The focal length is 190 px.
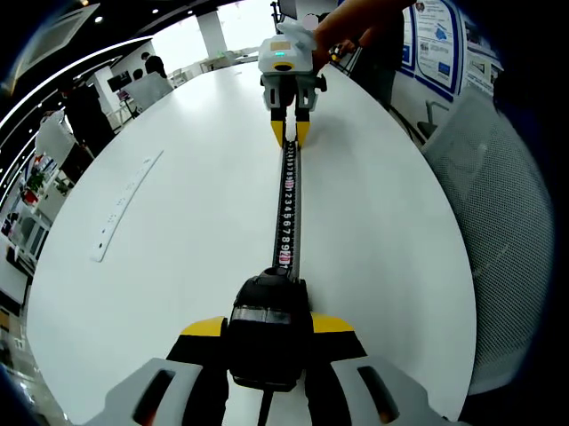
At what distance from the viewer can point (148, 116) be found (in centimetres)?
65.2

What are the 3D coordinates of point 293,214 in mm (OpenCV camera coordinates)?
(24, -12, 220)

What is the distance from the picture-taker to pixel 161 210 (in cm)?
26.1

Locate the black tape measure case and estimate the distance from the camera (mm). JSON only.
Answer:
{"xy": [268, 328], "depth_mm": 83}

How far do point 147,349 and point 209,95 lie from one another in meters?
0.817

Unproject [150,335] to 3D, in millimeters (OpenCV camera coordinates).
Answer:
(-142, 128, 157)

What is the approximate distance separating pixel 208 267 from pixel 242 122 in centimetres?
34.0

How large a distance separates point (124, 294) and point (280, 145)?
0.333 metres

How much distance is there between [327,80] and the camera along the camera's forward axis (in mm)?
561

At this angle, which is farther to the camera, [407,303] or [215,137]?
[215,137]

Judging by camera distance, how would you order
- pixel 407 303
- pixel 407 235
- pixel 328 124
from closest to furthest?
pixel 407 303 < pixel 407 235 < pixel 328 124

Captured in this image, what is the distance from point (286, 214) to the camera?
8.71 inches

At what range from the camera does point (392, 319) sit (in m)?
0.140

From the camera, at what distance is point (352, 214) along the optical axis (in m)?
0.212

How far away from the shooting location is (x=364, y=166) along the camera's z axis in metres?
0.256

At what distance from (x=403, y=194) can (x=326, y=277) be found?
0.544ft

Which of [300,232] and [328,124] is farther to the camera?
[328,124]

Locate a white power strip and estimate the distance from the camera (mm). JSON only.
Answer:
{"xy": [124, 204], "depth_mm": 293}

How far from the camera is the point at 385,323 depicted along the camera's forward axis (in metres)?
0.140
